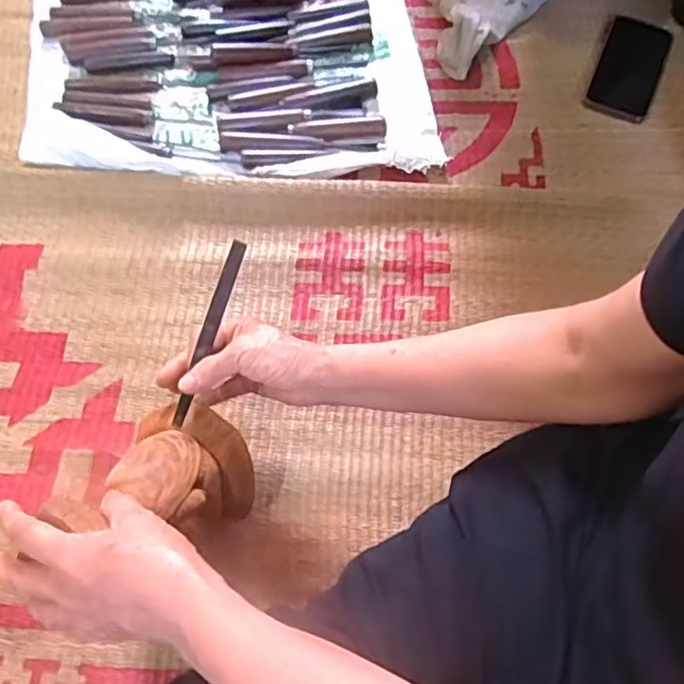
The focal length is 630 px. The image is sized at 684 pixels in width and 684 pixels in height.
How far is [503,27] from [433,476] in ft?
1.875

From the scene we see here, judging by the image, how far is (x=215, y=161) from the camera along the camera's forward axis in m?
0.720

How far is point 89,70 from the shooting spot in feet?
2.507

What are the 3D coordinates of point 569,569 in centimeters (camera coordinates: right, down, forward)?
(15.0, 15.0, 41.6)

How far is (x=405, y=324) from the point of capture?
66.2 cm

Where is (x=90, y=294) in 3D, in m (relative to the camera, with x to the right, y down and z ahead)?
(-0.265, -0.050, 0.666)

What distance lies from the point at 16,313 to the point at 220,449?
0.982 ft

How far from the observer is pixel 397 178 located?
0.720 meters

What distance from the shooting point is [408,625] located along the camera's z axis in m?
0.391

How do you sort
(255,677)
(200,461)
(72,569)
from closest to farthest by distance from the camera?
(255,677) < (72,569) < (200,461)

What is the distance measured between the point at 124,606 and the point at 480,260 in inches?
19.02

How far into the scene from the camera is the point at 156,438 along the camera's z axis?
20.26 inches

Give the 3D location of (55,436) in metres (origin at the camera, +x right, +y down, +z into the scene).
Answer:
(-0.276, 0.091, 0.609)

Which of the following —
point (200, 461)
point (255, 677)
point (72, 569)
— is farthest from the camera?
point (200, 461)

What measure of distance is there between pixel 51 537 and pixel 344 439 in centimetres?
28.9

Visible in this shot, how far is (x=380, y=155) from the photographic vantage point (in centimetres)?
70.5

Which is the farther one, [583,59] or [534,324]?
[583,59]

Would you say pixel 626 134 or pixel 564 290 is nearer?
pixel 564 290

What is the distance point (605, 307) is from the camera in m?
0.379

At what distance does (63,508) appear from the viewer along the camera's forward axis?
1.315ft

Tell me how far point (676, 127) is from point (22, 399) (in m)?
0.784

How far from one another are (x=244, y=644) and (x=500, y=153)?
604 millimetres

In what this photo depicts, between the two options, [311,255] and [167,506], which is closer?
[167,506]
